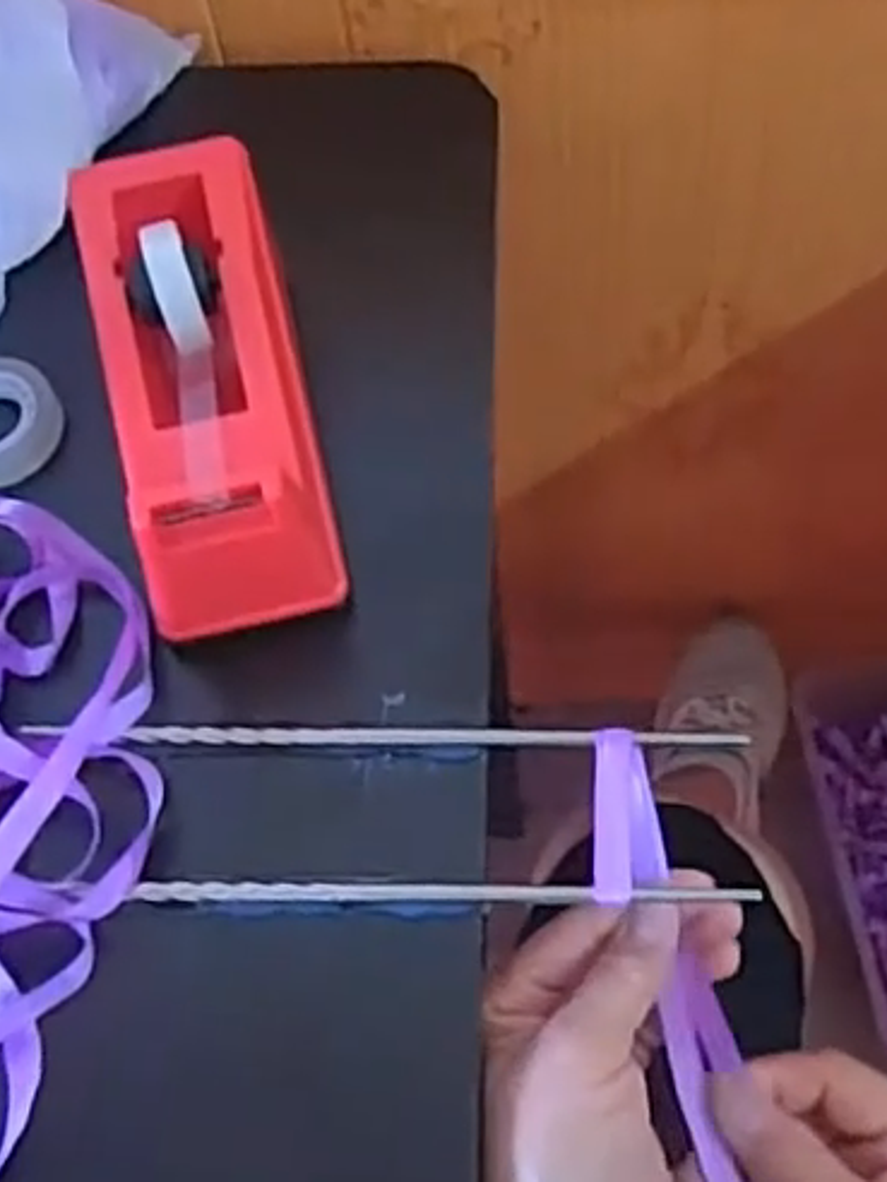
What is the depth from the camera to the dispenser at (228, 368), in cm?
43.5
